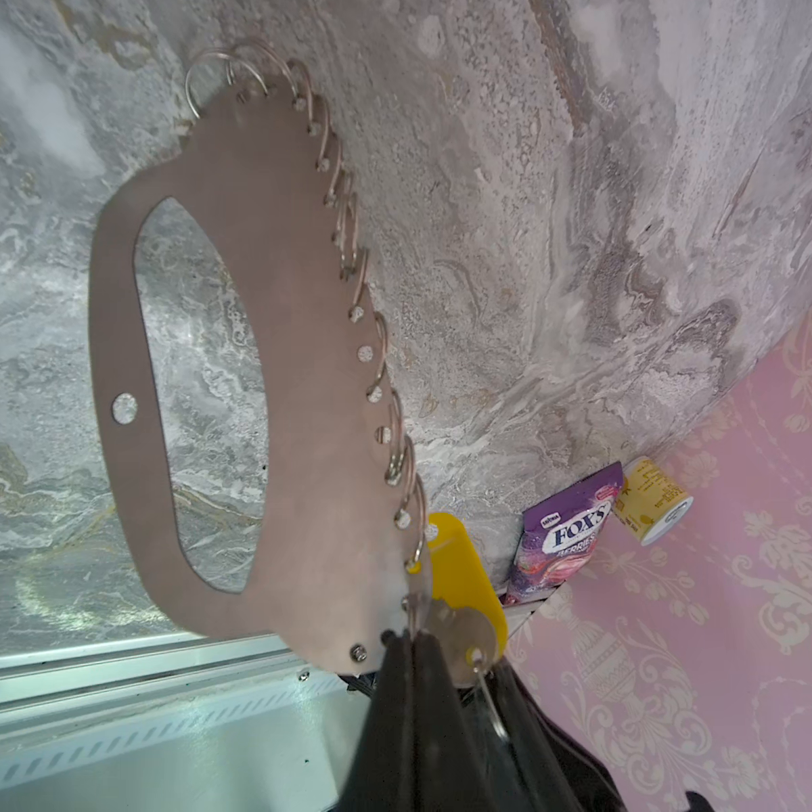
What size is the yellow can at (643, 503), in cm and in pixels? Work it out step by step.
Real span ≈ 6.8 cm
Endpoints: (625, 524), (668, 477)
Span in pixels = √((668 − 625)² + (524 − 477)²) = 64 px
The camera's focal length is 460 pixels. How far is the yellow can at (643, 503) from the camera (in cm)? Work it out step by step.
Depth = focal length × real span ÷ span in pixels = 460 × 6.8 ÷ 64 = 48.9 cm
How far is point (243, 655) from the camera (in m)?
0.33
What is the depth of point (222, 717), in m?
0.37
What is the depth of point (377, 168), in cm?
16.9
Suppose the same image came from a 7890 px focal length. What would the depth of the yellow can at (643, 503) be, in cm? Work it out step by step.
Depth = focal length × real span ÷ span in pixels = 7890 × 6.8 ÷ 64 = 838.3 cm
